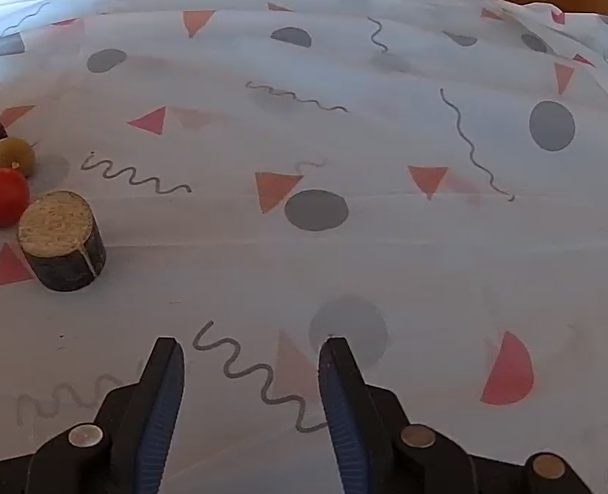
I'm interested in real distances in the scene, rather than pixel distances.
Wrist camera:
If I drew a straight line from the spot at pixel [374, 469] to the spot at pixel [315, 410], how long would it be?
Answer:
8.2 cm
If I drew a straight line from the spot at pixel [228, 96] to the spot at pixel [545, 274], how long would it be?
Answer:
21.5 cm
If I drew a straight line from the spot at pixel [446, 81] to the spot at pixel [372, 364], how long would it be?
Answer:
18.5 cm
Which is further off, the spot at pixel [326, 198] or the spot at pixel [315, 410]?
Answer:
The spot at pixel [326, 198]
